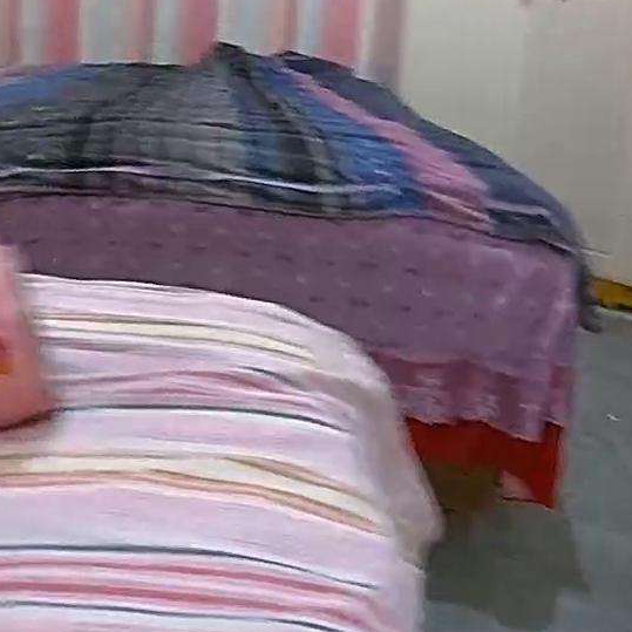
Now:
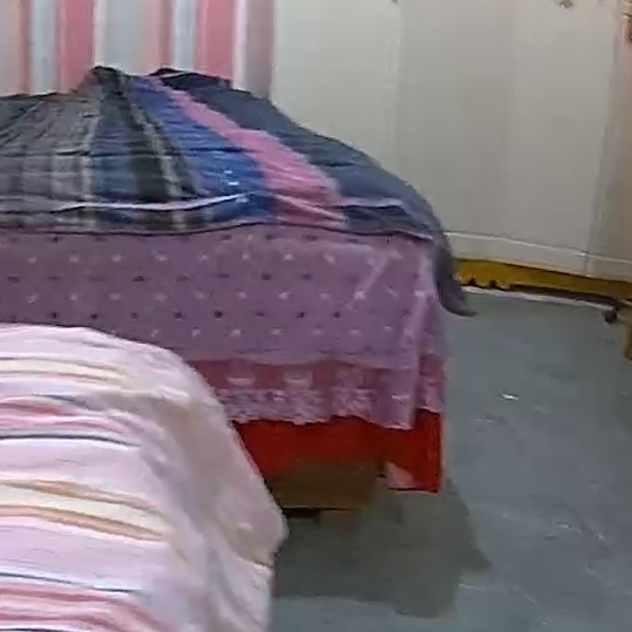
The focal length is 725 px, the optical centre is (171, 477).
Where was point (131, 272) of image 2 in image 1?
[277, 251]
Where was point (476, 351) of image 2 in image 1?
[589, 367]
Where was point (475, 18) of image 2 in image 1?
[602, 32]
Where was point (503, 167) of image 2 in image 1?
[619, 184]
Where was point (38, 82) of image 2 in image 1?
[159, 53]
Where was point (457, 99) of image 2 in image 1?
[580, 111]
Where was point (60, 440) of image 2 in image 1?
[272, 417]
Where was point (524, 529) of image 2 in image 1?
[622, 553]
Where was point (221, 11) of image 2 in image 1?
out of view
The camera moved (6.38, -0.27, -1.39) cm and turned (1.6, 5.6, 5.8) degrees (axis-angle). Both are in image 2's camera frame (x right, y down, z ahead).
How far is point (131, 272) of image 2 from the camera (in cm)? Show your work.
Match in image 1: (277, 251)
Lens distortion: too large to triangulate
Depth by eye ≈ 83.4 cm
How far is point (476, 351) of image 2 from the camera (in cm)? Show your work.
Match in image 1: (589, 367)
Lens distortion: too large to triangulate
Depth by eye ≈ 177.2 cm
